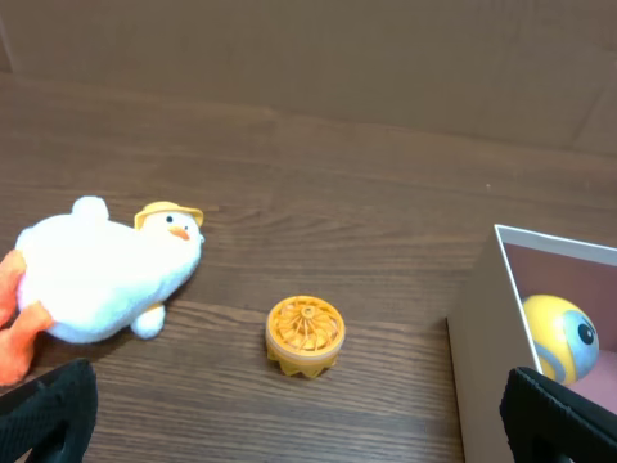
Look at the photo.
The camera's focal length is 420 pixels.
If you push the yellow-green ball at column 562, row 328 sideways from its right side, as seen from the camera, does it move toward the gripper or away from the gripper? Toward the gripper.
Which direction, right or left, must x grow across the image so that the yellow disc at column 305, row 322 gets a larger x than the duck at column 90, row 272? Right.
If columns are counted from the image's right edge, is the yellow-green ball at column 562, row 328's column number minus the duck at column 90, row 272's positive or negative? Negative.
